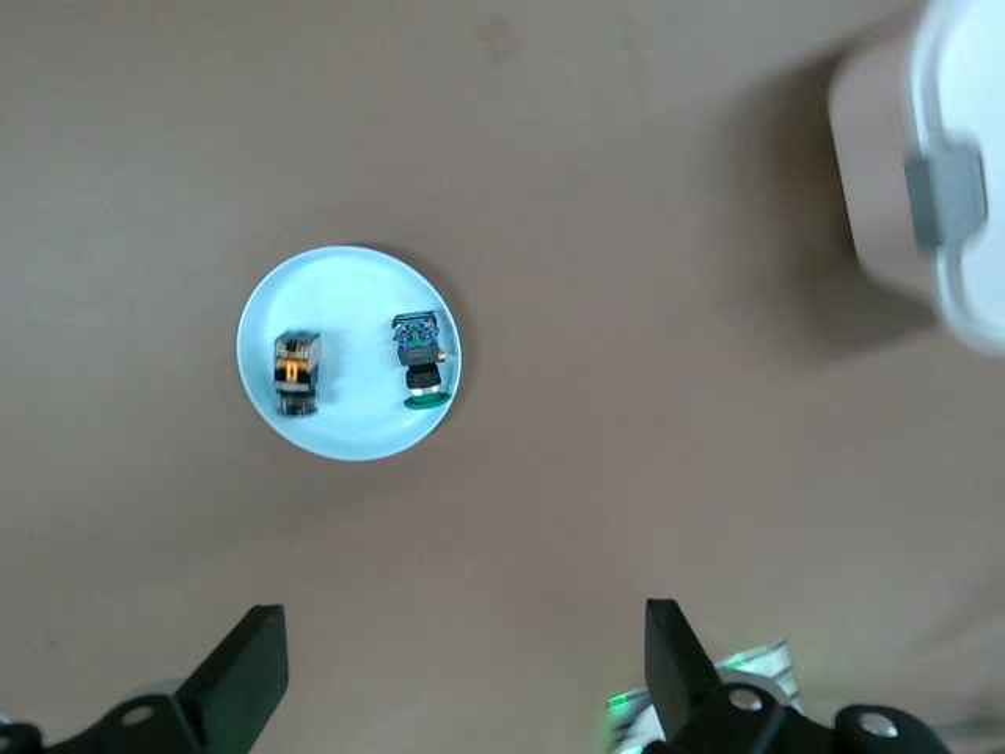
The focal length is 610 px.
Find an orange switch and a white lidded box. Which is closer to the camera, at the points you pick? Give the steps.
Orange switch: at (294, 373), depth ≈ 49.1 cm
White lidded box: at (944, 189), depth ≈ 35.4 cm
Comparison: 35.4 < 49.1
Answer: white lidded box
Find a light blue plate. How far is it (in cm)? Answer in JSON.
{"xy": [346, 283], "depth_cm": 50.3}
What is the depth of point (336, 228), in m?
0.49
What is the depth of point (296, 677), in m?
0.63
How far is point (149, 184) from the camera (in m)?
0.47
